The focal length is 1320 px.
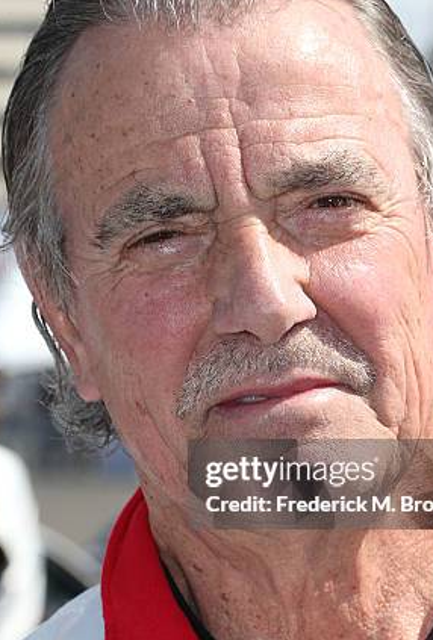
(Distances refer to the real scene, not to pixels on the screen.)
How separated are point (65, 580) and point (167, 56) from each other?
2.79 meters

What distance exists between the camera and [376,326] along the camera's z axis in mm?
1472

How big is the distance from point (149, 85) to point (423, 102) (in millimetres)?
383

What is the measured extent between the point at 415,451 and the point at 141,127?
19.6 inches

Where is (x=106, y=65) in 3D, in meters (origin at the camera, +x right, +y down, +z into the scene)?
(-0.13, -0.30, 1.56)

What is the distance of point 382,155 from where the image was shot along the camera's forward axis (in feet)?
5.13

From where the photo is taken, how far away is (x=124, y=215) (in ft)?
5.09

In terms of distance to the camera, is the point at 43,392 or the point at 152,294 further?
the point at 43,392

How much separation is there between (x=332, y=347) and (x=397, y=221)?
0.21m

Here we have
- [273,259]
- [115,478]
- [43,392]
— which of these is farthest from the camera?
[115,478]

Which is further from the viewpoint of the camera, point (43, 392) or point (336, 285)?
point (43, 392)

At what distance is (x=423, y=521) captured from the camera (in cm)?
159

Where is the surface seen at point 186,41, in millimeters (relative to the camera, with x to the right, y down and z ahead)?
(-34, -320, 1524)

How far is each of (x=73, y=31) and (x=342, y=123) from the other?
1.21ft

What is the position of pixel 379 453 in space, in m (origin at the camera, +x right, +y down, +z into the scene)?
(0.18, 0.15, 1.46)

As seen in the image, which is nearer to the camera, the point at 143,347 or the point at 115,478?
the point at 143,347

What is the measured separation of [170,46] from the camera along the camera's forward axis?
1.53 metres

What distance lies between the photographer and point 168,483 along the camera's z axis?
1554 mm

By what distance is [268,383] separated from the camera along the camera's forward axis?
142 centimetres

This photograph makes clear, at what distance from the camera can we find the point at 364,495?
145 centimetres

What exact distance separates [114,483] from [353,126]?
16.2 meters

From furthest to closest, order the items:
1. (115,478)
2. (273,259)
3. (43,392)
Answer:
(115,478)
(43,392)
(273,259)

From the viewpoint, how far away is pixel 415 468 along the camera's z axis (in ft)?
5.19
